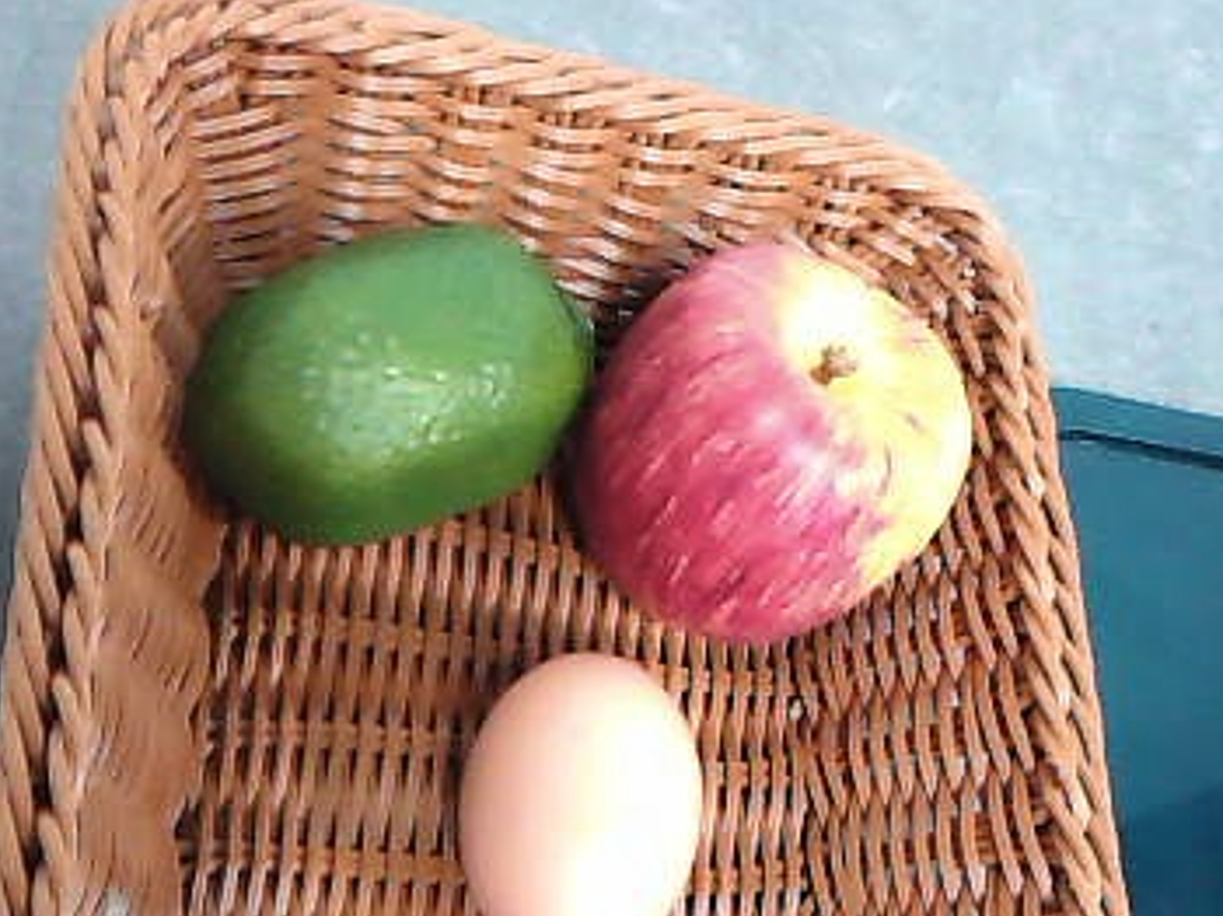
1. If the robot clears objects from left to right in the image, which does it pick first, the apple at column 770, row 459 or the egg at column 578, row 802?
the egg
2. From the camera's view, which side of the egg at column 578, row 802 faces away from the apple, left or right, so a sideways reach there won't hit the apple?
left
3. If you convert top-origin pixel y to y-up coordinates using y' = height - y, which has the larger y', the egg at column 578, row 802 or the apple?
the apple
